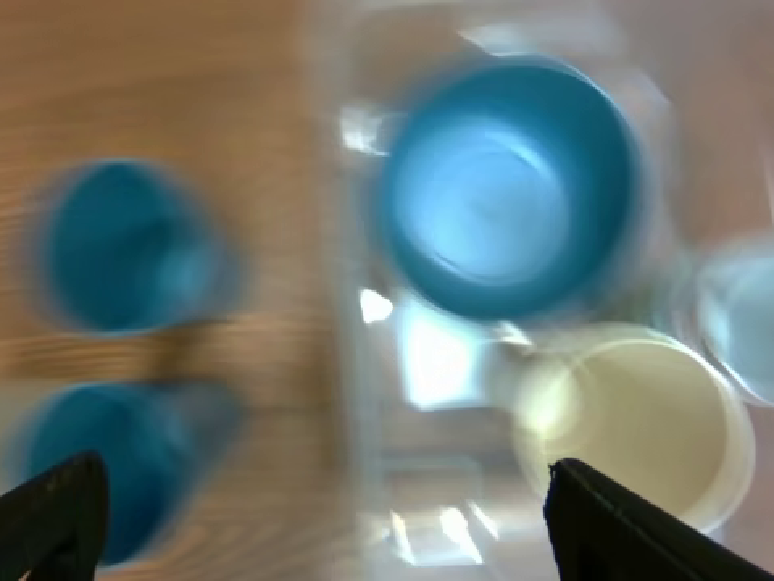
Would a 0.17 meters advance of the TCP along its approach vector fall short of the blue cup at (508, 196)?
Yes
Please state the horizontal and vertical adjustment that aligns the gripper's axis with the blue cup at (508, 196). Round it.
Right: 0.13 meters, then down: 0.03 meters
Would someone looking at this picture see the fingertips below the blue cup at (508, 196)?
Yes
